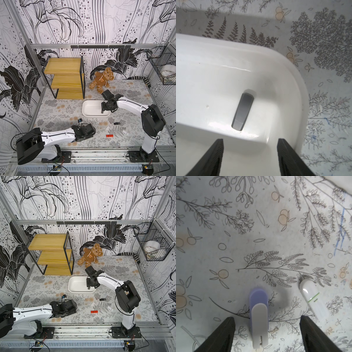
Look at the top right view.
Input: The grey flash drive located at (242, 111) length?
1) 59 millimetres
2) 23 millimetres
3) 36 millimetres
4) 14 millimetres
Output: 1
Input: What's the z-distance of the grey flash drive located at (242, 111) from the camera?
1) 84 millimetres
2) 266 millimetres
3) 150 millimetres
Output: 3
